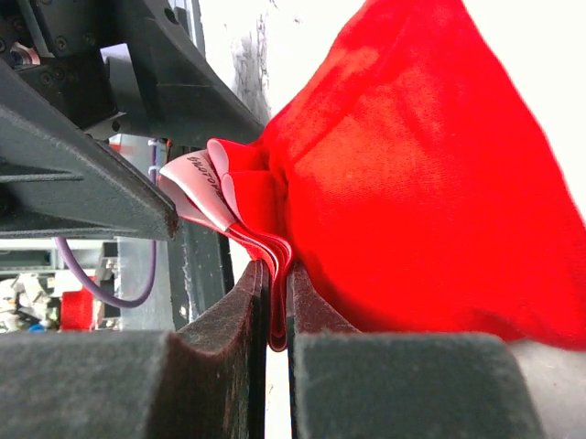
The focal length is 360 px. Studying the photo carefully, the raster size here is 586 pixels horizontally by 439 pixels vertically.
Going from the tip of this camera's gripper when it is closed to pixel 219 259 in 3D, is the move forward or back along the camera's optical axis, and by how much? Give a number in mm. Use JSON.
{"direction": "forward", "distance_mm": 104}

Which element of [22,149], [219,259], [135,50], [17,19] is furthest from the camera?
[219,259]

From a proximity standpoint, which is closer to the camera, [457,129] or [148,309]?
[457,129]

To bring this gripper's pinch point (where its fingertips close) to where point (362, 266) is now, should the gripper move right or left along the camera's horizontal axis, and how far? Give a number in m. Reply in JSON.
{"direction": "right", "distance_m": 0.026}

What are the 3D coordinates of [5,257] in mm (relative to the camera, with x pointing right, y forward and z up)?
(-1706, 2084, -208)

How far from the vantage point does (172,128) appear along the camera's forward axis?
0.198 meters

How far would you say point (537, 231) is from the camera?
72 mm

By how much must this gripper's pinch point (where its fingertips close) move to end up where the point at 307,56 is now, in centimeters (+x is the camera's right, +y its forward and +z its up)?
(1.1, 1.3, 9.5)

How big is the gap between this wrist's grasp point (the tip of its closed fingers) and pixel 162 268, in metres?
0.276

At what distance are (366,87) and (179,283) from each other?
26.8cm

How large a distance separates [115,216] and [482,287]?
0.390 feet

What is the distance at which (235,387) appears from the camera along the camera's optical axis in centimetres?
6.7

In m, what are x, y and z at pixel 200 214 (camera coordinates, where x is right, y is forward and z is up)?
(-0.035, 0.133, 0.003)

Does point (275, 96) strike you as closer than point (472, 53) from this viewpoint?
No

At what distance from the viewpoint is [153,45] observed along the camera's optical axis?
174mm

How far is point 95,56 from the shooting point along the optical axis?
0.580ft

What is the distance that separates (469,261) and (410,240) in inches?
0.65

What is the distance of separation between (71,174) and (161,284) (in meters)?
0.289

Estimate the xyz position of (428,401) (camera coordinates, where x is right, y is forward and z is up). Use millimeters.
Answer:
(11, 29, -15)

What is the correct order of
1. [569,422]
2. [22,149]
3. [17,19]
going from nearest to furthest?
[569,422] → [22,149] → [17,19]

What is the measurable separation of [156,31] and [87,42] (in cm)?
3.3

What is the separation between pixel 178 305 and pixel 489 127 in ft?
0.988

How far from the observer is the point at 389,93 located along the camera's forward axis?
0.101 meters

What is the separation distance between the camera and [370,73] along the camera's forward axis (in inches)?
4.10

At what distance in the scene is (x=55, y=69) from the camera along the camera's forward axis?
160 mm

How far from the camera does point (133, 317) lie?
1.755 ft

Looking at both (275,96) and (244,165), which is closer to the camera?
(244,165)
